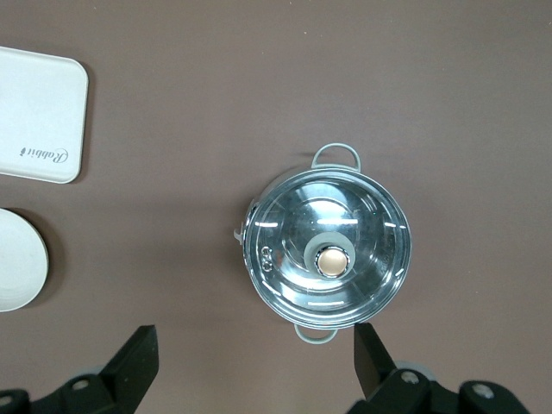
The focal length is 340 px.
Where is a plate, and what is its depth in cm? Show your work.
Location: (15, 270)
Edge pixels: (24, 219), (24, 305)
Span in the image = 305 - 219 = 86 px
True span ~ 16.4 cm
Distance = focal length * true span / span in the image = 340 * 16.4 / 86 = 64.8 cm
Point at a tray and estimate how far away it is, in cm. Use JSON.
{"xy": [39, 116], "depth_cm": 59.1}
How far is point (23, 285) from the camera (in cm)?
63.0
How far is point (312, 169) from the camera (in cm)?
47.1
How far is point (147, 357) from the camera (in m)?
0.138
